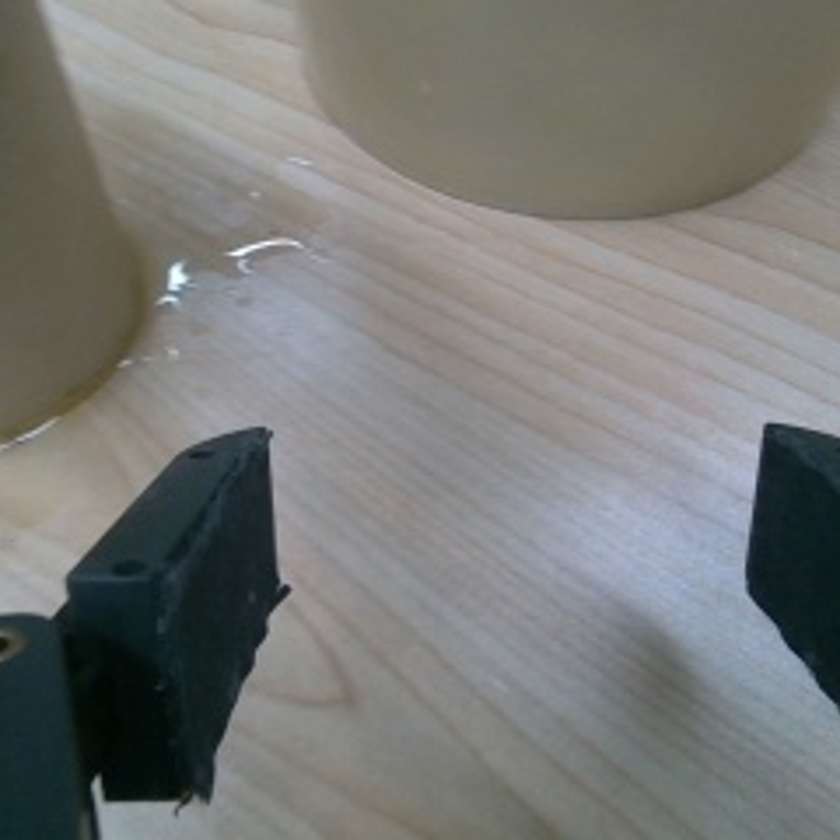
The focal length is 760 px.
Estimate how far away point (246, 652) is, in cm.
8.2
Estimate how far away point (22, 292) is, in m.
0.12
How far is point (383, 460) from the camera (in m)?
0.14
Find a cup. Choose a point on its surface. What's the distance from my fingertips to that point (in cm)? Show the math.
Where the fingertips would meet: at (506, 464), depth ≈ 11.2 cm
Cup: at (575, 110), depth ≈ 13.9 cm
Ahead = object depth - fingertip depth = 13.9 - 11.2 = 2.7 cm
Right of the fingertips ≈ 1.5 cm
Down from the fingertips ≈ -6.3 cm
Distance = √(ahead² + right² + down²) = √(2.7² + 1.5² + (-6.3)²) = 7.0 cm
